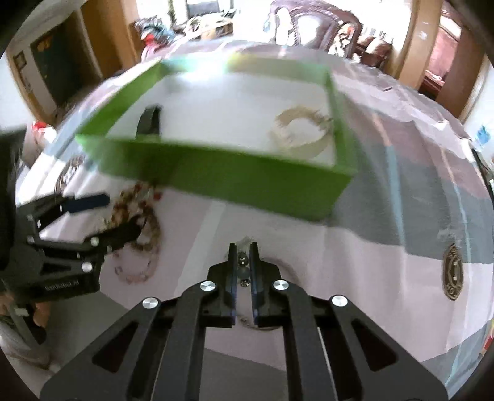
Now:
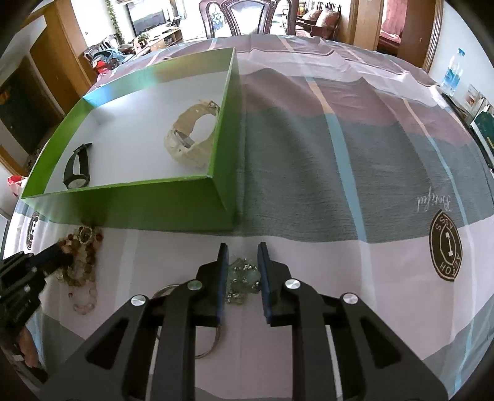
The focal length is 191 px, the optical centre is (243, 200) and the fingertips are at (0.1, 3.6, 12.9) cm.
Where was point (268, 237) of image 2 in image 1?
[345, 232]
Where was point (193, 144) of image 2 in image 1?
[305, 141]
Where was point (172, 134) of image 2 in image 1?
[281, 124]
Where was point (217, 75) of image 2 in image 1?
[308, 85]
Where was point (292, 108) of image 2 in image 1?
[361, 132]
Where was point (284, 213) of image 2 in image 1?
[355, 215]
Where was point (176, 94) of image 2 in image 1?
[261, 88]
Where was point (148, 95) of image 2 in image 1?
[229, 79]
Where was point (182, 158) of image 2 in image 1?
[292, 149]
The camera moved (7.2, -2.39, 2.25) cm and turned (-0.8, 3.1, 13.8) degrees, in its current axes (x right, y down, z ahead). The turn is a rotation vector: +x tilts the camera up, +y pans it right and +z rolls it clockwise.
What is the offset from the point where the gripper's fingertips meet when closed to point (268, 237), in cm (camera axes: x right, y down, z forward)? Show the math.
Match in image 1: (345, 232)
Lens distortion: too large to triangulate
Depth ≈ 14.2 cm
Right of the camera = (x − centre x) × depth ÷ focal length = (268 − 243) × 14.2 ÷ 191 = 1.9 cm
Down from the camera = (y − centre y) × depth ÷ focal length = (237 − 200) × 14.2 ÷ 191 = 2.8 cm
Offset = (right, down, depth) − fingertips = (1.9, 2.8, 14.2) − (0.1, 3.6, 12.9) = (1.8, -0.8, 1.3) cm
If I closed now, would that point be between the fingertips? maybe
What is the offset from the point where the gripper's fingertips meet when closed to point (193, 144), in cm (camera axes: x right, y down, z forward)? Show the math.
Match in image 1: (305, 141)
Lens distortion: small
Without the rotation = (305, 141) rotated by (0.8, -3.1, -13.8) degrees = (278, 127)
Disparity in x = 278 − 193 = 85 px
Pixels from centre = 278 − 243 = 35 px
Depth = (focal length × move right − pixels from centre × move ahead) ÷ disparity = (191 × 7.2 − 35 × 2.25) ÷ 85 = (1375.2 − 78.75) ÷ 85 = 1296.45 ÷ 85 = 15.3 cm
Right of the camera ≈ -4.2 cm
Down from the camera ≈ -4.7 cm
Offset = (right, down, depth) − fingertips = (-4.2, -4.7, 15.3) − (0.1, 3.6, 12.9) = (-4.3, -8.3, 2.4) cm
If I closed now, would that point be between the fingertips? no
